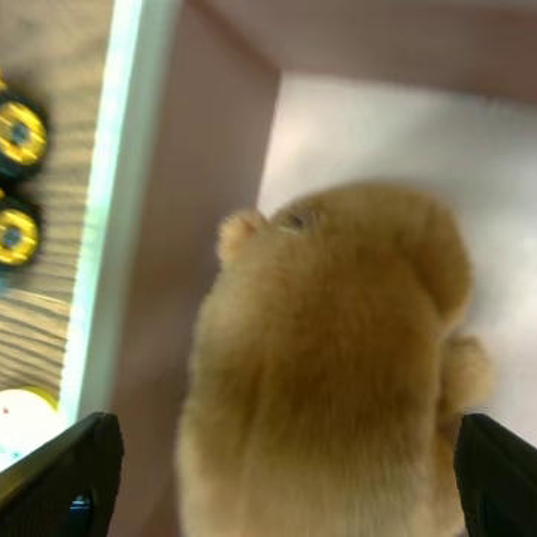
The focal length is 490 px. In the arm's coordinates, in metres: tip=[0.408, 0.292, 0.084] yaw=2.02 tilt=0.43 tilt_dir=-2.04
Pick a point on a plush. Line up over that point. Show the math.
Plush: at (328, 358)
Spot straight below the gripper: (286, 432)
Gap right in the picture ≈ 0.008 m
Gap up in the picture ≈ 0.016 m
Picture right, in the arm's axes = (cos(yaw), sin(yaw)) = (cos(2.02), sin(2.02)) = (-0.434, 0.901)
Picture up, in the arm's axes = (-sin(yaw), cos(yaw)) = (-0.901, -0.434)
Move = gap right × picture right + gap up × picture up = 0.008 × (-0.434, 0.901) + 0.016 × (-0.901, -0.434) = (-0.018, 0.000) m
Target = tip + move = (0.408, 0.292) + (-0.018, 0.000) = (0.390, 0.292) m
Distance to move = √((-0.018)² + 0.000²) = 0.018 m
Lined up before moving (within 0.02 m)? 0.018 < 0.02, so yes
